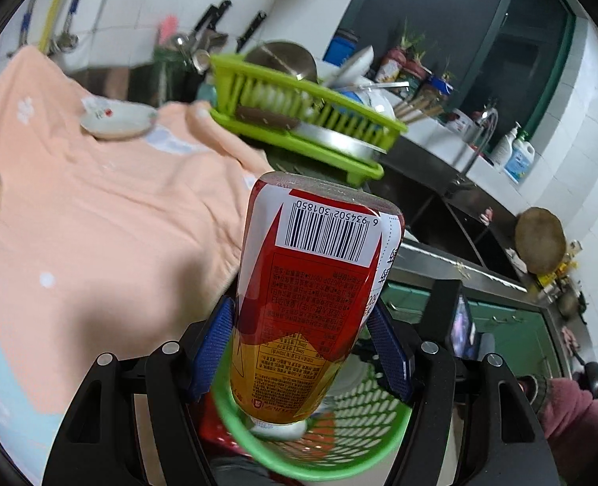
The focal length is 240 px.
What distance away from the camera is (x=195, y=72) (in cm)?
45.6

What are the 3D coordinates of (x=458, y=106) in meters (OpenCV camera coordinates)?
(0.622, -0.530, 0.688)

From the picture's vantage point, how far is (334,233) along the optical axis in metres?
0.082

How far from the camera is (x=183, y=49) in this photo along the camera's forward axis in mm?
394

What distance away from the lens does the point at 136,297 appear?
0.624ft

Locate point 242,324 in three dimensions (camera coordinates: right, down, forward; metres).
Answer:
(-0.025, 0.036, 0.101)

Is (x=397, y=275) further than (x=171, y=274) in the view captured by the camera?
Yes

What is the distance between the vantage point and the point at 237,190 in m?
0.346

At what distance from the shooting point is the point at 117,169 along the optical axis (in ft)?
0.919

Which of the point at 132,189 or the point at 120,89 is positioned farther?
the point at 120,89

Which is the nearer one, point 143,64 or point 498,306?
point 143,64

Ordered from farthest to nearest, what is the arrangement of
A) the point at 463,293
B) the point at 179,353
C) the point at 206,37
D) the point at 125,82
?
the point at 206,37
the point at 125,82
the point at 463,293
the point at 179,353

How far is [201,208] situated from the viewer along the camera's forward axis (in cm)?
28.5

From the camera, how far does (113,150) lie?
30.8cm

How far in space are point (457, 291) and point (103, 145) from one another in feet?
1.800

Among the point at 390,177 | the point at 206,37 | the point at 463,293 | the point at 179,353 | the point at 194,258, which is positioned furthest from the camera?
the point at 390,177

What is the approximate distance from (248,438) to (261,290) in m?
0.184

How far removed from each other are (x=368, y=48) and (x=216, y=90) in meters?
0.365

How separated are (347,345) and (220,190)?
301 millimetres

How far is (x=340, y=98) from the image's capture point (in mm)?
376

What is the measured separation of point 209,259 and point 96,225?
0.155 meters

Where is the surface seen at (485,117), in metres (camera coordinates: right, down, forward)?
(0.550, -0.364, 0.486)

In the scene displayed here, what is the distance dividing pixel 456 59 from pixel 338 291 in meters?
1.017
